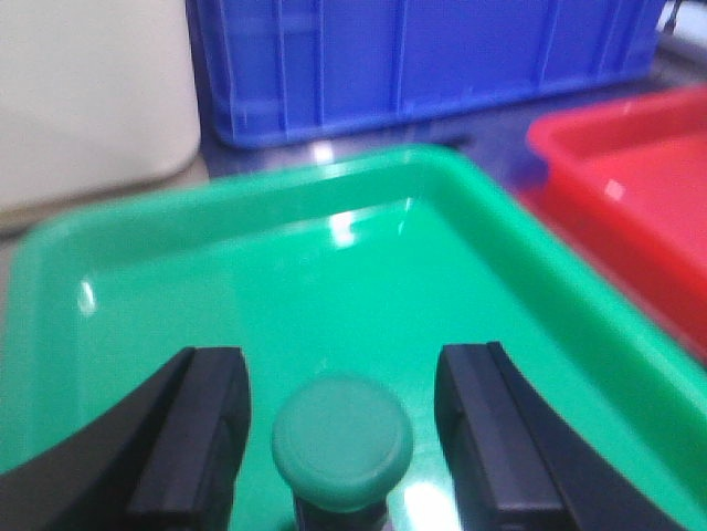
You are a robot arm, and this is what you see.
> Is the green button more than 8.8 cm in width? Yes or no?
no
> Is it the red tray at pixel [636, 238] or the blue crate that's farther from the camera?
blue crate
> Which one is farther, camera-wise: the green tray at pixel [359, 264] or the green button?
green tray
